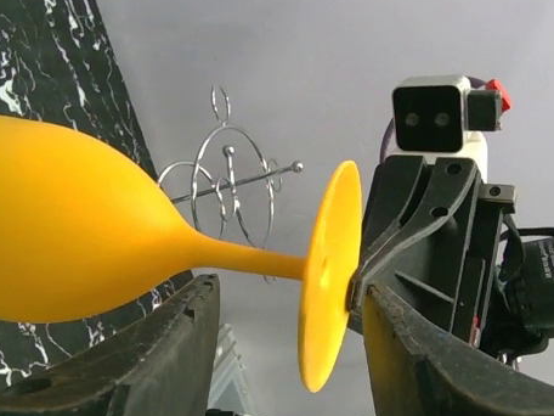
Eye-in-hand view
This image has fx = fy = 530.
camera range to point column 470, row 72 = 694 mm
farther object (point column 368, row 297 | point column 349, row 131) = Point column 349, row 131
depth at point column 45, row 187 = 173 mm
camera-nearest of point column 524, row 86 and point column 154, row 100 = Point column 524, row 86
